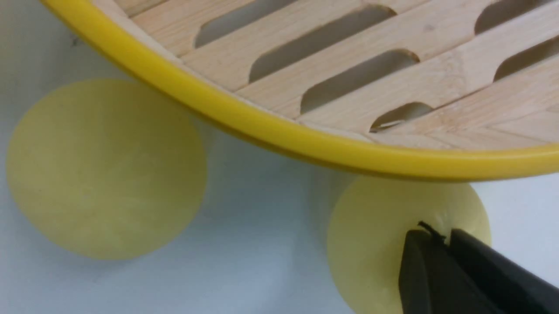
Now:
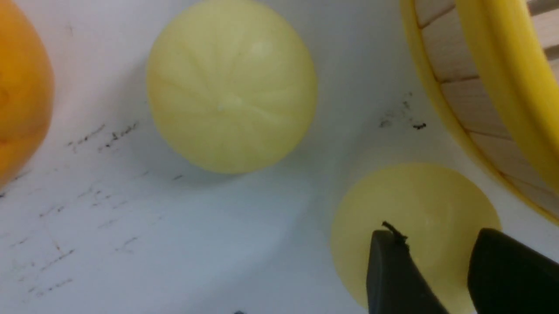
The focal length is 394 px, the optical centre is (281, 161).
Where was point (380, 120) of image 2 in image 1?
[75, 42]
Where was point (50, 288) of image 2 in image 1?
out of view
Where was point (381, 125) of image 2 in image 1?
[78, 48]
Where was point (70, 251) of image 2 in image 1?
out of view
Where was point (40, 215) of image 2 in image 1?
out of view
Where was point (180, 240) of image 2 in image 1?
out of view
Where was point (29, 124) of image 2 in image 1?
out of view
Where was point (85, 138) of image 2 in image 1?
out of view
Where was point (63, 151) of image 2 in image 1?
out of view
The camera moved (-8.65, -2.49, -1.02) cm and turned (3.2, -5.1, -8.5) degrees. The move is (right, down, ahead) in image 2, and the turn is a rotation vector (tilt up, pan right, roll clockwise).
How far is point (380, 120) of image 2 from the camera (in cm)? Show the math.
In image 1: (75, 42)
Lens distortion: small
Corrected for the turn = (75, 42) rotated by (-3.2, 5.1, 8.5) degrees = (137, 45)
Parallax in x = 137 − 380 = -243 px
Pixels from centre = 137 − 281 = -144 px
Depth = (focal length × move right − pixels from centre × move ahead) / parallax = (394 × (-8.65) − (-144) × (-1.02)) / (-243) = (-3408.1 − 146.88) / (-243) = -3554.98 / (-243) = 14.6 cm
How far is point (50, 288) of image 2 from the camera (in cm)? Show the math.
In image 1: out of view, so can't triangulate
Estimated depth ≈ 16.6 cm
